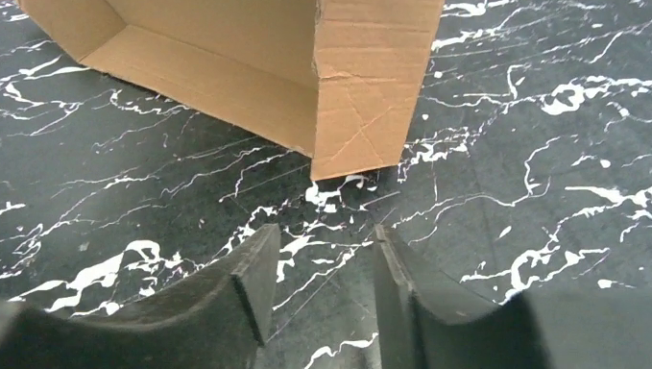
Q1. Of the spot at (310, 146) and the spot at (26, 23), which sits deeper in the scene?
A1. The spot at (26, 23)

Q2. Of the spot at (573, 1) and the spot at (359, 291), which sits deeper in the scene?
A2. The spot at (573, 1)

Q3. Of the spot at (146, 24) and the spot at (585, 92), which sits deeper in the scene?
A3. The spot at (146, 24)

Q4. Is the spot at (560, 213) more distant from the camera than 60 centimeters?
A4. No

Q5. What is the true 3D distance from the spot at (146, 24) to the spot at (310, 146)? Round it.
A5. 20 centimeters

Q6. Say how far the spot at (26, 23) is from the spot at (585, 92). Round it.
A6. 49 centimeters

